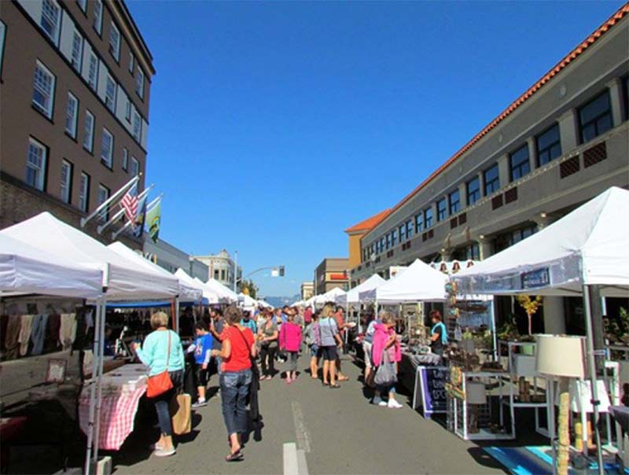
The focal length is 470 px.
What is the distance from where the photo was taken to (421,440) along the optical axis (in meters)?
6.43

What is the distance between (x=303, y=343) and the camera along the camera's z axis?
25594mm

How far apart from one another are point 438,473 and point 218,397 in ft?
18.9

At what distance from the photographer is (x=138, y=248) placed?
27.9 metres

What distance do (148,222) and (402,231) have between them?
18.0 meters

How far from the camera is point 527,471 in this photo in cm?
517

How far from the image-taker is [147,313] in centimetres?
2559

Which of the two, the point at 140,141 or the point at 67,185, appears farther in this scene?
the point at 140,141

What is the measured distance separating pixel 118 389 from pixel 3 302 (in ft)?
15.7

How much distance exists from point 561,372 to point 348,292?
1575 cm

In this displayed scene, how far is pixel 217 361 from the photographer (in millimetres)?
10453

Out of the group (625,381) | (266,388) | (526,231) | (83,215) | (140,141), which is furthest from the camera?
(140,141)

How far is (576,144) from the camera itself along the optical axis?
44.4 ft

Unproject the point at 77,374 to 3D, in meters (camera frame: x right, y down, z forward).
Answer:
(-2.99, 1.73, 5.94)

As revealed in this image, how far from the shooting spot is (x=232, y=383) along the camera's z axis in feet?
18.9

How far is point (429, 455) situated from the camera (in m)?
5.74

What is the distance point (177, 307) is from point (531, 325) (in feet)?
42.3

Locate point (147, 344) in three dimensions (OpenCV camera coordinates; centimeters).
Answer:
(-211, 135, 595)

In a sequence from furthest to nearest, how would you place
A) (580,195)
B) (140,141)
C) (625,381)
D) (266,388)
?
(140,141), (580,195), (266,388), (625,381)

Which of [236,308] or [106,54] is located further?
[106,54]

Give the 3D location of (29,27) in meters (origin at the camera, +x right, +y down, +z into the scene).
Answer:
(-9.44, -6.97, 15.58)

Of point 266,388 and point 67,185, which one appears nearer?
point 266,388

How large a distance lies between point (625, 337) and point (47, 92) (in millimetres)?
19439
